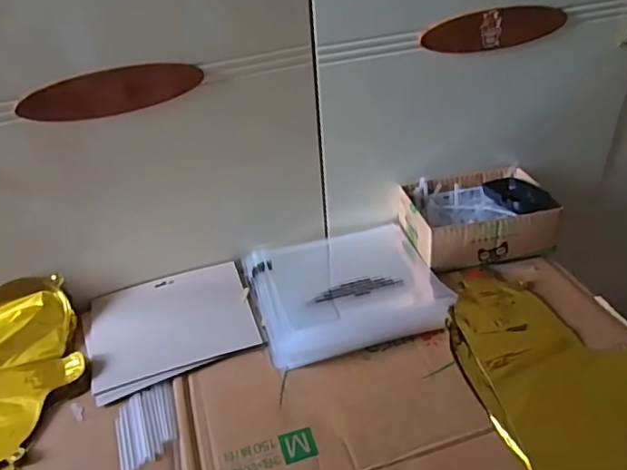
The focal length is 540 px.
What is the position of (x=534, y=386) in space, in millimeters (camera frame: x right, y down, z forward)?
(238, 163, 583)

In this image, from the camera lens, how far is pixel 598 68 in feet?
2.495

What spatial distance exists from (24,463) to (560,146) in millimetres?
813

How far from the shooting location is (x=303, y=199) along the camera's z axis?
2.494 ft

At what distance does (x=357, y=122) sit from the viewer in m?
0.863

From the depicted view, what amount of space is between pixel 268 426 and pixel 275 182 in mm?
324

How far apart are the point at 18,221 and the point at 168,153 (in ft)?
0.639

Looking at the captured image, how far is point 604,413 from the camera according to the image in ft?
1.796

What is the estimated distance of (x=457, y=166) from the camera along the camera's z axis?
88.2 cm

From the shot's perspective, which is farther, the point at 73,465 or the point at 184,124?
the point at 184,124

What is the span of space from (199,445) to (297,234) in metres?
0.337

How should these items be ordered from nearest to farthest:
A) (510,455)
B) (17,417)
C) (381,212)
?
(510,455) → (17,417) → (381,212)

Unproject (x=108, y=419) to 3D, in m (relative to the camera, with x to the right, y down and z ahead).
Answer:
(-0.219, 0.197, 0.576)

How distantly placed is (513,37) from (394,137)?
238 millimetres

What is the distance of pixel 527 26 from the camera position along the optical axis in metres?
0.687

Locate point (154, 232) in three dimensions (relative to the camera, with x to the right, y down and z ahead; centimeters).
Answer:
(-21.2, -0.3, 72.3)

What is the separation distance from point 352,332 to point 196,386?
0.192 meters

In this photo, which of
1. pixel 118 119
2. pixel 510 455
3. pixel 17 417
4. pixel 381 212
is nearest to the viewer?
pixel 510 455

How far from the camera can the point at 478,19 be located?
66.8 cm

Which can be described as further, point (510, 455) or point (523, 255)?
point (523, 255)

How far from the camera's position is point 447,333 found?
0.635 meters

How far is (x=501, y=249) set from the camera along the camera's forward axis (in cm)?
72.3

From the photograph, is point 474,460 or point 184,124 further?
point 184,124
